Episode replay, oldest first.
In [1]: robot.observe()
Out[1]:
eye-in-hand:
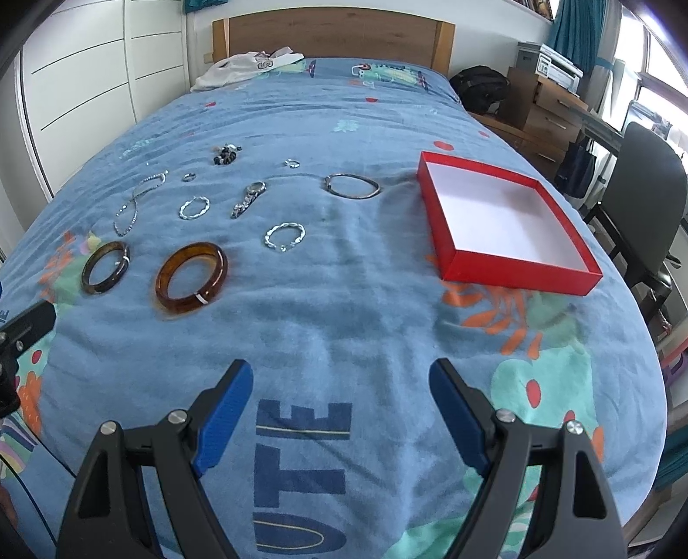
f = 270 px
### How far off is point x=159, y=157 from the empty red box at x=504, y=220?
599 mm

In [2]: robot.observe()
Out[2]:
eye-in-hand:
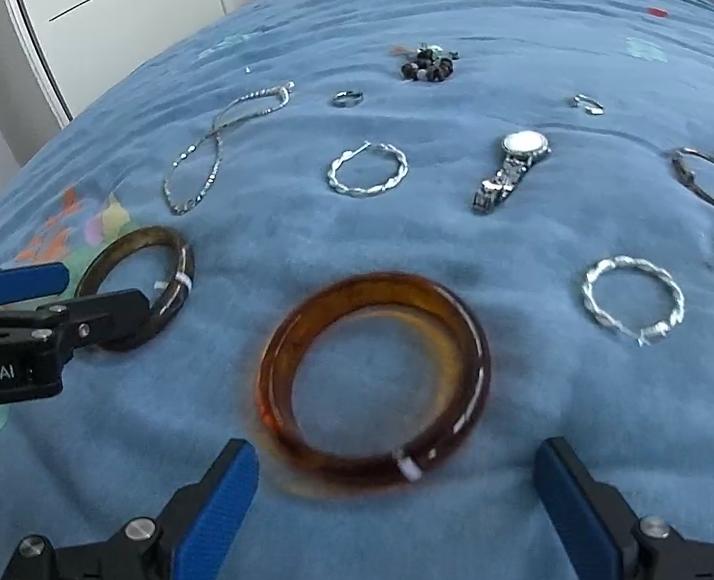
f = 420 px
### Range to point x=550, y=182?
173 mm

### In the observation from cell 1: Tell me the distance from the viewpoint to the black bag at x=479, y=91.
1147 mm

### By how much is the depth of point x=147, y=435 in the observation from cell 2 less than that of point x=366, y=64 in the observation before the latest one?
918 mm

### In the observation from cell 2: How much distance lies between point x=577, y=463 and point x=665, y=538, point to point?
32 mm

